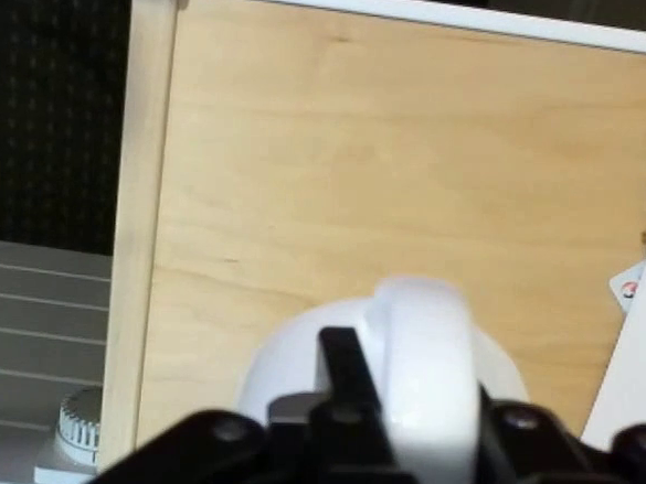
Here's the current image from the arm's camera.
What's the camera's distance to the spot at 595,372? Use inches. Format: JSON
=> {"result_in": 17.0}
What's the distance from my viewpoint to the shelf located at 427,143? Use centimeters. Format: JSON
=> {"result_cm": 38.7}
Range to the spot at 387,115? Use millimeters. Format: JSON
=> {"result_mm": 381}
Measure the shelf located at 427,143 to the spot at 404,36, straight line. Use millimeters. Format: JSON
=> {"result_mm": 50}
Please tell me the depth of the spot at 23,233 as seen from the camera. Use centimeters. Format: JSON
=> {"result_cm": 116.8}
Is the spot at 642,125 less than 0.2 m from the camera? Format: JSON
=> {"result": false}
